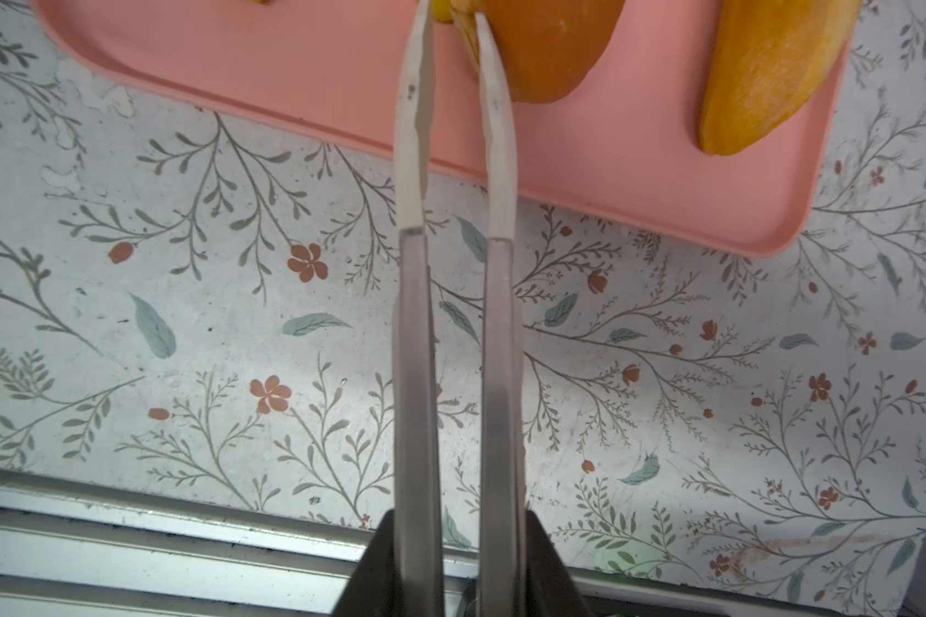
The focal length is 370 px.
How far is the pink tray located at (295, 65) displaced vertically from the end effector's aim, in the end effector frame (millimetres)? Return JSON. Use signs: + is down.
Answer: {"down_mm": -109}
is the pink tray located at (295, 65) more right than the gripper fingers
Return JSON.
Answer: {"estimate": false}
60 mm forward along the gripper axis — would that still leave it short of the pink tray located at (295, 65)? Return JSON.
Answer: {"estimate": true}
